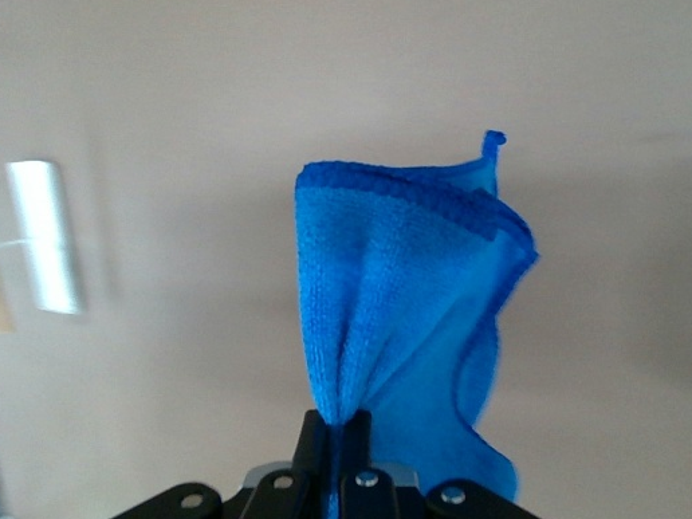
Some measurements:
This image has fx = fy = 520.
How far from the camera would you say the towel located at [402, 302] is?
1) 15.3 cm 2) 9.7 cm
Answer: 1
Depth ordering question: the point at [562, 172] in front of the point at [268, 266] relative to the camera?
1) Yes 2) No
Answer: 1
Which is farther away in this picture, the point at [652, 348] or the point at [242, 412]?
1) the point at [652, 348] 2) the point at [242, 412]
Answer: 2
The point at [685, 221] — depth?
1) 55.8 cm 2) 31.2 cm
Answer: 2
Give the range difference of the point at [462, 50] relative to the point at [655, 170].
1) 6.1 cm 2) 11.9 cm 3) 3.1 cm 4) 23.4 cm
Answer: 1
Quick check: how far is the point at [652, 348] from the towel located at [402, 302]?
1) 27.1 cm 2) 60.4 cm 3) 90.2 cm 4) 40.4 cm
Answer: 1
